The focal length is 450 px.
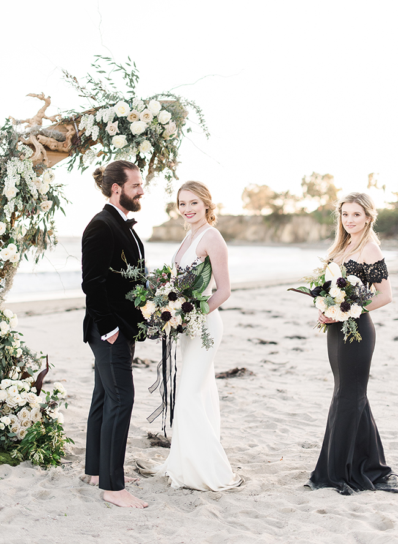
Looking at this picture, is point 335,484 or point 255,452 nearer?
point 335,484

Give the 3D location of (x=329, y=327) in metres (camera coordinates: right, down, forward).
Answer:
(1.08, 0.46, 3.75)

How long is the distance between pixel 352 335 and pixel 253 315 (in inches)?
321

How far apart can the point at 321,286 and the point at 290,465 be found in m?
1.70

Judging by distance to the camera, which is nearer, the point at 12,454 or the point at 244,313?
the point at 12,454

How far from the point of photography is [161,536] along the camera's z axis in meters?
2.89

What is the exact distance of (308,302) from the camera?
537 inches

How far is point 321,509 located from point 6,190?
349 centimetres

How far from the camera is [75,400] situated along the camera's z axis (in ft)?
18.5

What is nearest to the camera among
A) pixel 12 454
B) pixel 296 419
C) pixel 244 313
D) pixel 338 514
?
pixel 338 514

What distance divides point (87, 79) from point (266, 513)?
375cm

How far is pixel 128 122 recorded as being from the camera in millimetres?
4043

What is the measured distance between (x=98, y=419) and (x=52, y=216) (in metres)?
1.89

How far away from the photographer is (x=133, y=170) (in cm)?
355

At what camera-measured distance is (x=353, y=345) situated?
3.60 m

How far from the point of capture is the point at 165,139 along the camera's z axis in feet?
13.6

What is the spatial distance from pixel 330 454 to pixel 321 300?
49.5 inches

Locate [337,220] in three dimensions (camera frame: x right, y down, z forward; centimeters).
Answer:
(120, -45, 392)

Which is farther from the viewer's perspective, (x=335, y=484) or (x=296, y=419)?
(x=296, y=419)

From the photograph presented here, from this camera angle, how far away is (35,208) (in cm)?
403

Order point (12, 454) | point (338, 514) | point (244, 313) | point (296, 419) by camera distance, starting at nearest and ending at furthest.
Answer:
point (338, 514), point (12, 454), point (296, 419), point (244, 313)

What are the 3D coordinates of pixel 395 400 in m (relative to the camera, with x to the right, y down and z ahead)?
(2.42, 1.59, 5.59)

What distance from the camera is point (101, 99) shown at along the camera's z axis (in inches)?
159
